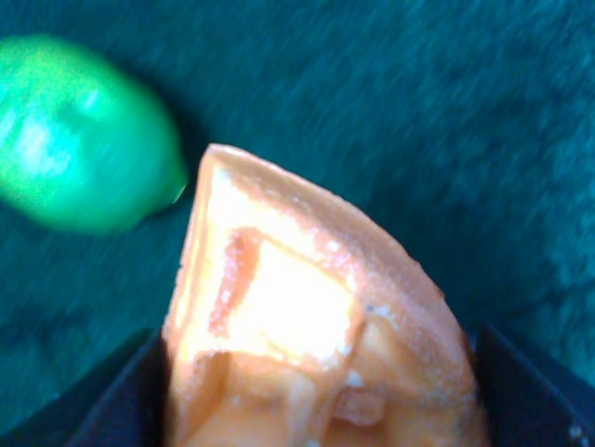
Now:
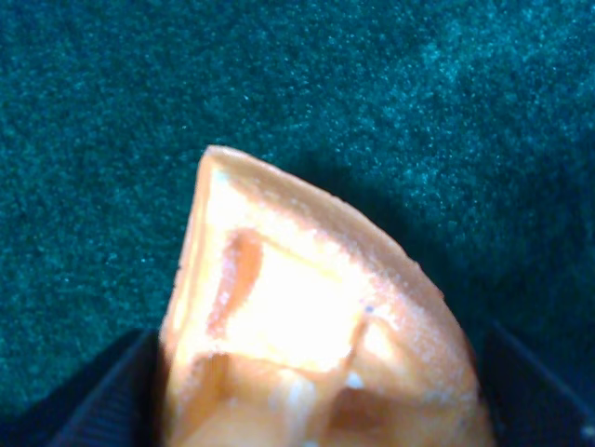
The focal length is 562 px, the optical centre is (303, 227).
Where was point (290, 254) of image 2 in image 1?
moved
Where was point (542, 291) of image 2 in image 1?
[465, 84]
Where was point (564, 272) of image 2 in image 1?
[478, 76]
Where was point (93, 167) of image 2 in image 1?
out of view
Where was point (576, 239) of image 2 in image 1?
[487, 59]
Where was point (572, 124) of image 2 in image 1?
out of view
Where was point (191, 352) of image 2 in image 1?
moved
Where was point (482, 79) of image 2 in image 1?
out of view
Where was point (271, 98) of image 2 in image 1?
out of view
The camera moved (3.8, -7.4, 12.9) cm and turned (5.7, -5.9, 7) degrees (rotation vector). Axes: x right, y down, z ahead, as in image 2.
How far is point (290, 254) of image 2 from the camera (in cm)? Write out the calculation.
Same point in image 1: it moved, so can't triangulate
Depth by eye ≈ 9.1 cm
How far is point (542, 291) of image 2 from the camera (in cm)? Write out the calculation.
Same point in image 1: (465, 84)
Lens distortion: small
Corrected for the turn = (465, 84) rotated by (-5.7, 5.9, -7) degrees = (510, 116)
Disparity in y = 116 − 291 = -175 px
Pixels from centre = 116 − 227 = -111 px
Depth = (focal length × move down − pixels from centre × move ahead) ÷ disparity = (562 × (-7.4) − (-111) × 12.9) ÷ (-175) = (-4158.8 − (-1431.9)) ÷ (-175) = -2726.9 ÷ (-175) = 15.6 cm
